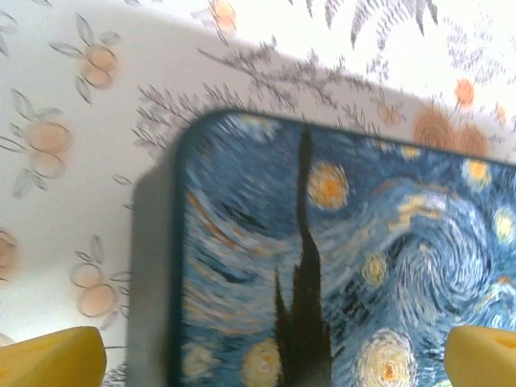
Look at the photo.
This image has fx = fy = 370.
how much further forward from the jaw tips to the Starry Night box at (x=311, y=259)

0.009 m

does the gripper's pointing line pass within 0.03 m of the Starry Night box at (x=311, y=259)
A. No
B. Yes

B

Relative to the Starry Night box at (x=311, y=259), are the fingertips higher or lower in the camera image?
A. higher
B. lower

B

